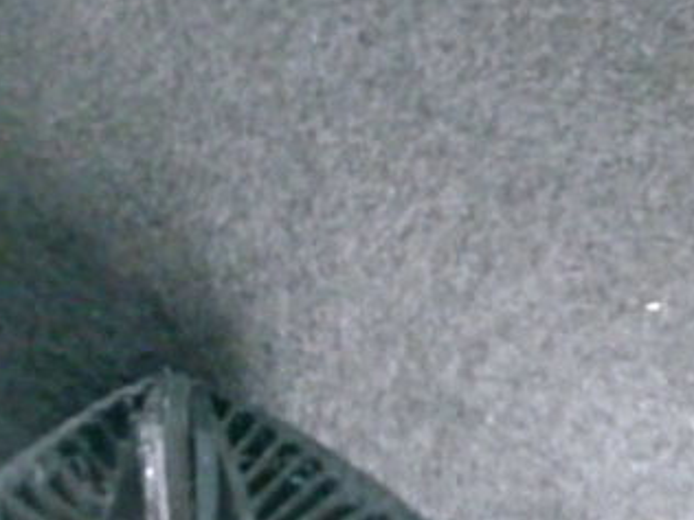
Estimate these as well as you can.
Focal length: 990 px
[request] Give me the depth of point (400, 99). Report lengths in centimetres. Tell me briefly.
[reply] 12.1 cm from the camera.
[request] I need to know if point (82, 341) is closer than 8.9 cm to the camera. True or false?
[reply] False.
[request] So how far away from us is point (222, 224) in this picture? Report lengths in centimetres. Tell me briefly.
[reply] It's roughly 11.9 cm from the lens.
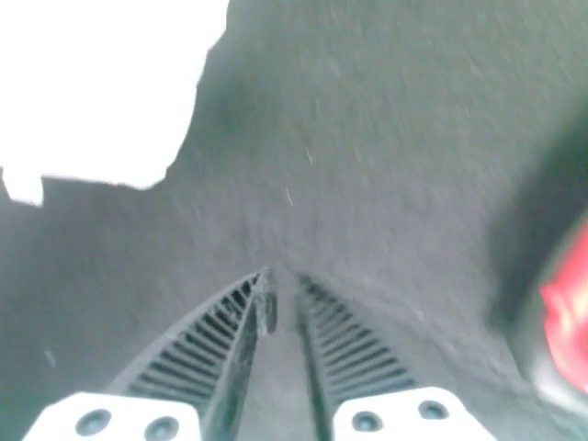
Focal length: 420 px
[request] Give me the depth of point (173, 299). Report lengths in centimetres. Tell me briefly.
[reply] 21.3 cm from the camera.
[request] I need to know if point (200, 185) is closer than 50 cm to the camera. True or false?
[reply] True.
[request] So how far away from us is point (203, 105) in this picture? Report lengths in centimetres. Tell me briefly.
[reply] It's roughly 21.6 cm from the lens.
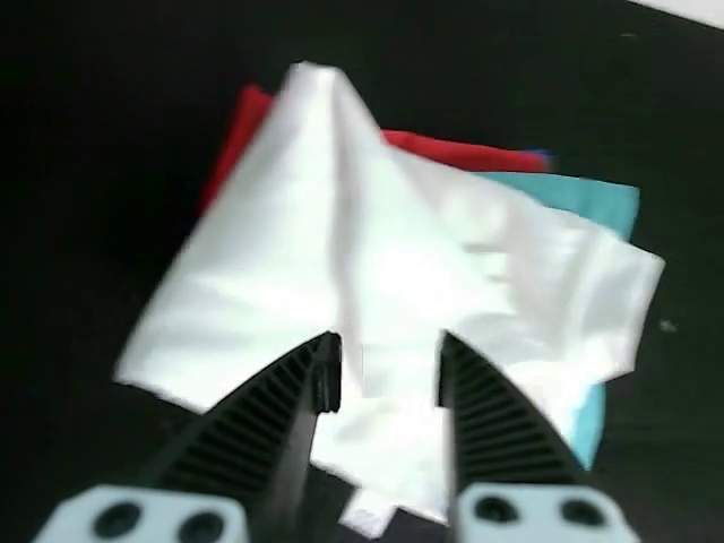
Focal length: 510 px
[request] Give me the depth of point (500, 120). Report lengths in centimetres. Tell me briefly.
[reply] 32.7 cm from the camera.
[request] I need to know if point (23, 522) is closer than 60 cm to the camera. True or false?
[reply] True.
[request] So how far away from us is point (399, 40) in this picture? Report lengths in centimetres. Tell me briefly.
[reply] It's roughly 31.9 cm from the lens.
